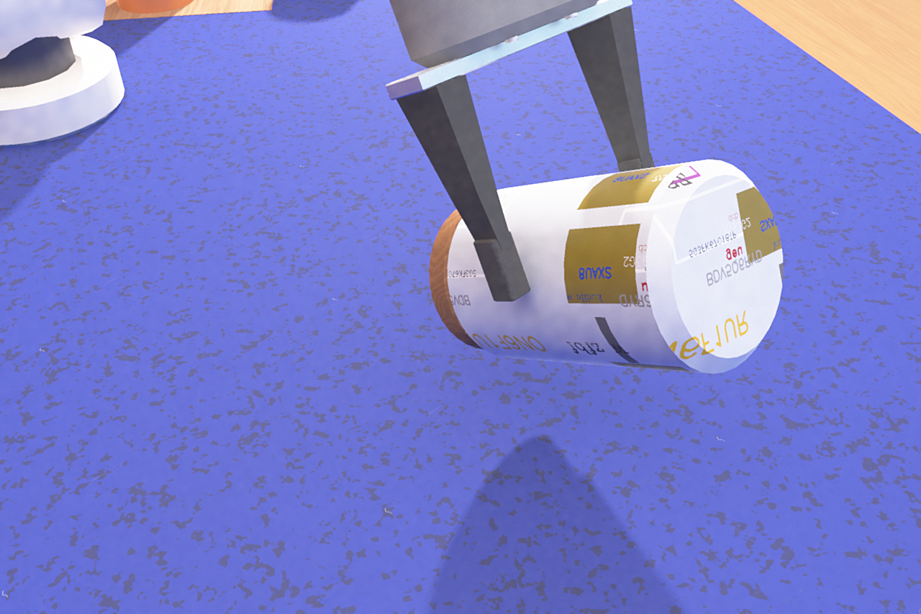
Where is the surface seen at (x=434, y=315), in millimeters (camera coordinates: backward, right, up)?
(-514, -14, -5)

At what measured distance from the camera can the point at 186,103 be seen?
0.734 meters

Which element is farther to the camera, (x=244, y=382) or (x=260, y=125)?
(x=260, y=125)

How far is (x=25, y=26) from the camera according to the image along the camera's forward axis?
0.655 metres

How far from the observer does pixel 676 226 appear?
32.0 centimetres

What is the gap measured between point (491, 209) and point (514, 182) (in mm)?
280

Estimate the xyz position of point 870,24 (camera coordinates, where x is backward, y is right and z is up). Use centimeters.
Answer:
(-249.6, 110.1, 75.9)

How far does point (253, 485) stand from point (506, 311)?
142 millimetres

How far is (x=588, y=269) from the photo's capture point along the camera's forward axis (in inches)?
13.41

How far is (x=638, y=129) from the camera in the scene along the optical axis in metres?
0.399

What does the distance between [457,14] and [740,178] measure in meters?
0.119

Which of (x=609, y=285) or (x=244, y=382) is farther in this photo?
(x=244, y=382)

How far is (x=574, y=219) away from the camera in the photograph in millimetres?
353

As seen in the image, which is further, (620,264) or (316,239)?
(316,239)

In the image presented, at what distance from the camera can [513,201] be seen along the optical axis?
0.393m

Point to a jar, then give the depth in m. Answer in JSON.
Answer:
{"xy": [623, 271], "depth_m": 0.327}

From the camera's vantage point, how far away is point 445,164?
347 mm

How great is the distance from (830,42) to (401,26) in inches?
92.95
